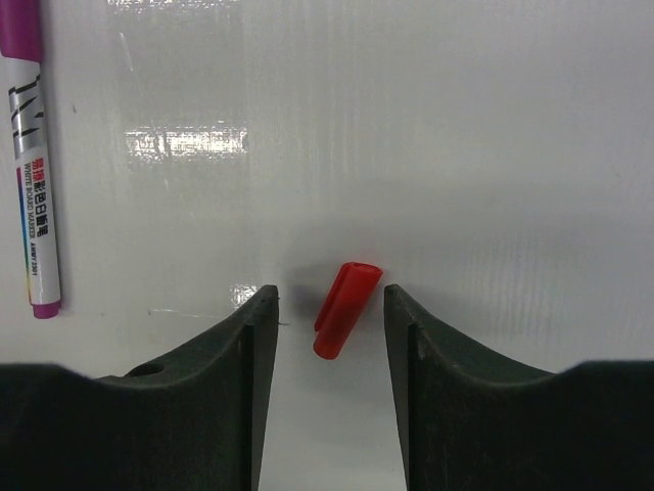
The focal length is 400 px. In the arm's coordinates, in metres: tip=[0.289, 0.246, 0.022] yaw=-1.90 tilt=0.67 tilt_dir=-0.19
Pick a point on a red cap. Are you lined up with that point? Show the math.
Red cap: pixel (358, 278)
Spot straight below the gripper: (332, 288)
Error right in the image ≈ 0.010 m
Error up in the image ≈ 0.005 m
Image right, in the arm's axes = (cos(yaw), sin(yaw)) = (cos(-1.90), sin(-1.90)) = (-0.323, -0.946)
Image up, in the arm's axes = (-sin(yaw), cos(yaw)) = (0.946, -0.323)
Move = error right · image right + error up · image up = 0.010 · (-0.323, -0.946) + 0.005 · (0.946, -0.323) = (0.001, -0.011) m
Goal = tip + move = (0.289, 0.246) + (0.001, -0.011) = (0.290, 0.235) m
Length of the move = √(0.001² + (-0.011)²) = 0.011 m
Lined up (within 0.02 m)? 0.011 < 0.02, so yes
